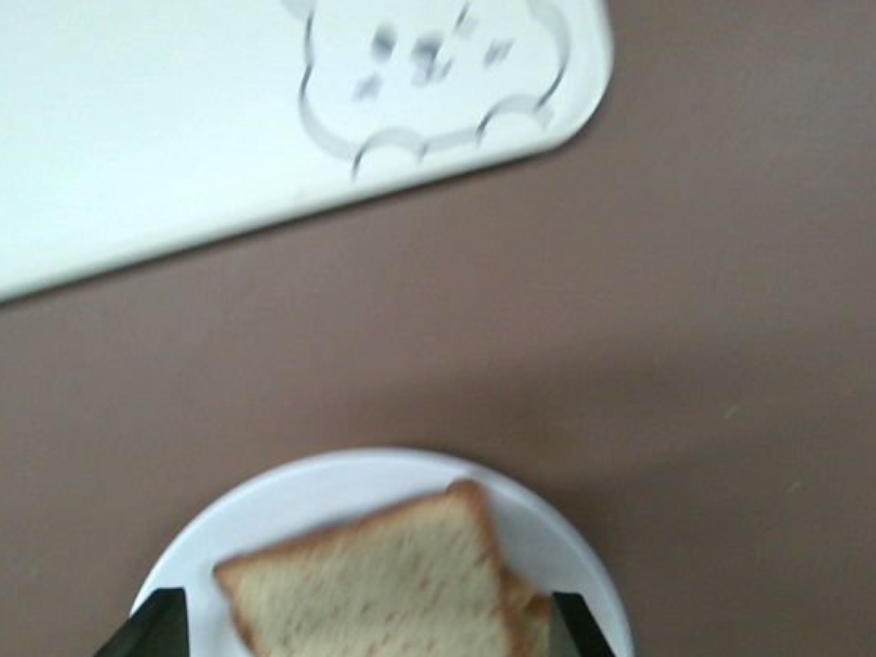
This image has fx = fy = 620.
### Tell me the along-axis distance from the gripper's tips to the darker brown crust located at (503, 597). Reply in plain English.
The forward distance from the fingertips along the gripper's axis to the darker brown crust located at (503, 597) is 69 millimeters.

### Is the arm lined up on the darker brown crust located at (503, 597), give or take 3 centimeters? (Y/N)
N.

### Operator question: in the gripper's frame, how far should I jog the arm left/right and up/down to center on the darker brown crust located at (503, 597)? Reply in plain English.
The alignment correction needed for the darker brown crust located at (503, 597) in the gripper's own frame is 46 millimeters right and 31 millimeters down.

